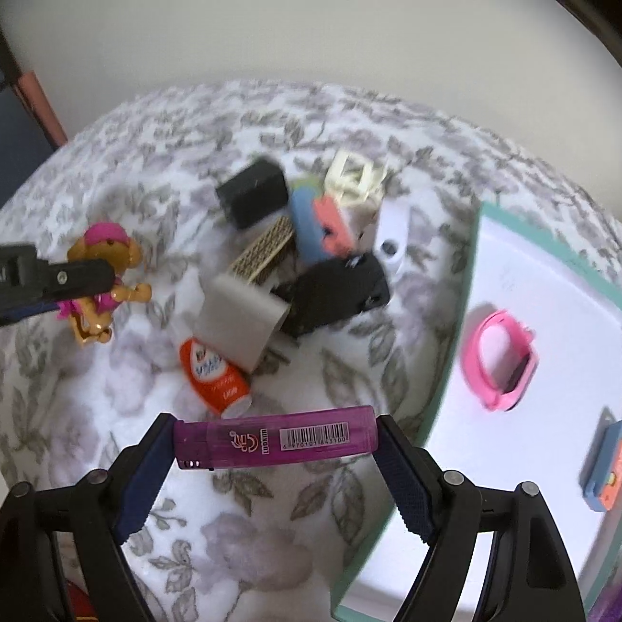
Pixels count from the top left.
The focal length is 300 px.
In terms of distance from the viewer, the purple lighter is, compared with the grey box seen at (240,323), closer.
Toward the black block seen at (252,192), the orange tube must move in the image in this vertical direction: up.
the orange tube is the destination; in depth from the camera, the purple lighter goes farther
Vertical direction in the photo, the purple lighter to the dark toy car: up.
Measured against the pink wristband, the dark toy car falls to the left in the image.
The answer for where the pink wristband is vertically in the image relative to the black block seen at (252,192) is down.
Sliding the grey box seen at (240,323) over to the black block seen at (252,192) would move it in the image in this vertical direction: up.
